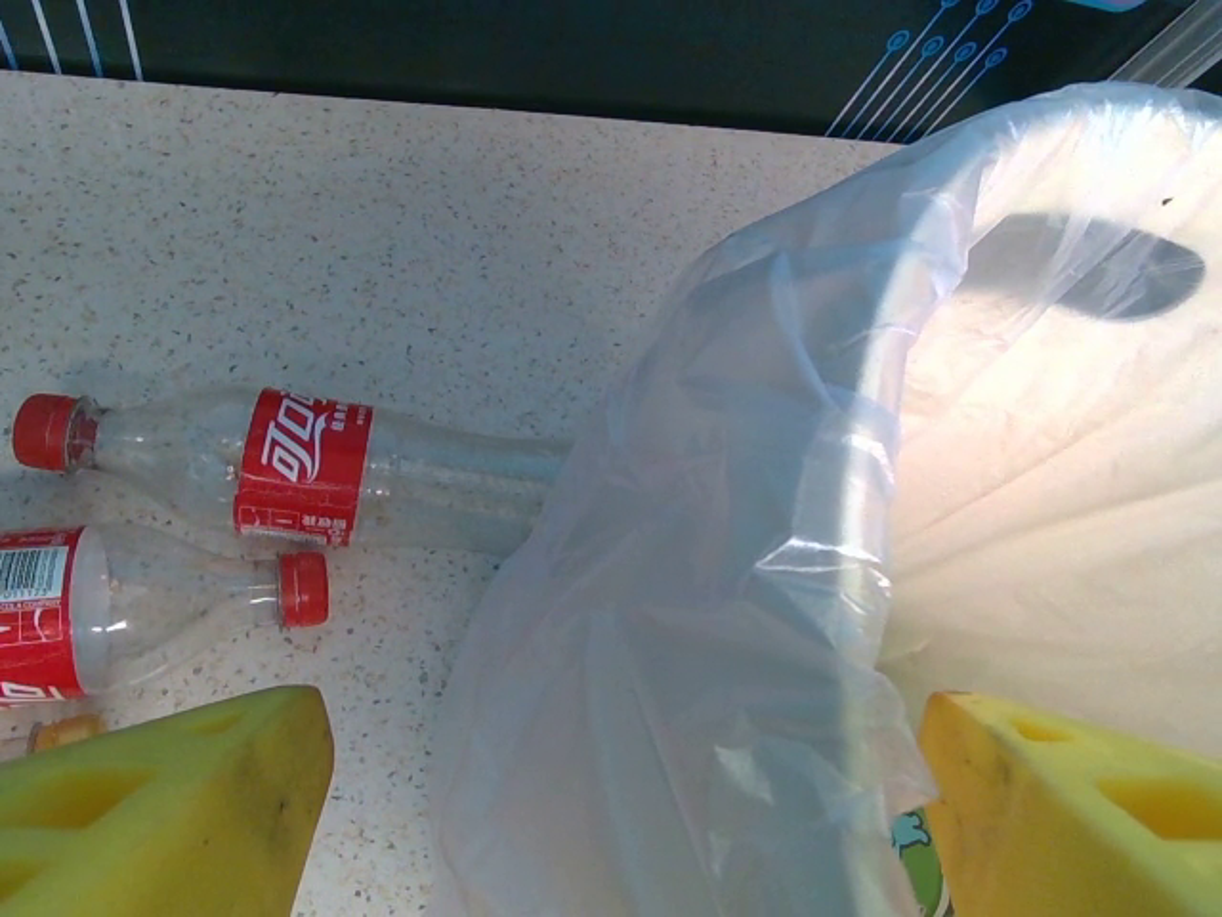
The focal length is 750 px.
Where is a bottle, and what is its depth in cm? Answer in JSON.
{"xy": [256, 463], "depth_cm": 28.7}
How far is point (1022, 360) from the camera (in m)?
0.215
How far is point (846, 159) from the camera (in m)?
0.612
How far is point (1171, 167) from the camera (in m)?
0.156
